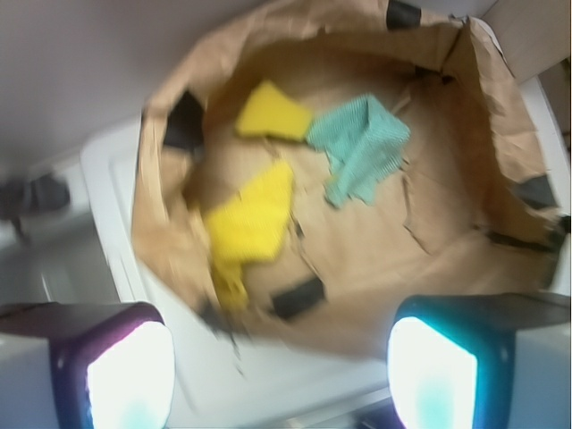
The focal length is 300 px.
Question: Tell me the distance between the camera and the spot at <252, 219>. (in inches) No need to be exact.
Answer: 9 in

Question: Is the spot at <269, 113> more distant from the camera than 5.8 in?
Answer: yes

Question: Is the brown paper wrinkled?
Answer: Yes, the brown paper is wrinkled.

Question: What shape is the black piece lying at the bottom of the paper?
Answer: Roughly rectangular

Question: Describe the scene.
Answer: A crumpled brown paper lining with raised edges sits on a white surface, with yellow pieces, a teal cloth and a black piece lying inside it. Black patches are visible along the paper's edges. Two gripper fingertips with bright, glowing faces show in the lower corners.

